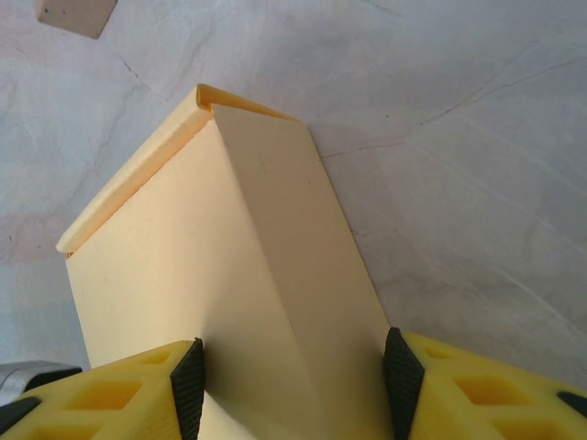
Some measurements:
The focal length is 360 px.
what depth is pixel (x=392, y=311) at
About 10.4 cm from the camera.
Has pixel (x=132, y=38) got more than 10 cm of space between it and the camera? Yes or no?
Yes.
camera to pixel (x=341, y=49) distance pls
10.8 cm from the camera.
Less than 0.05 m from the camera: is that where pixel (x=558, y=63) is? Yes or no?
No.
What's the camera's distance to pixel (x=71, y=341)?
26.8 cm.
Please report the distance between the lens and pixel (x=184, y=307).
About 9.7 cm.
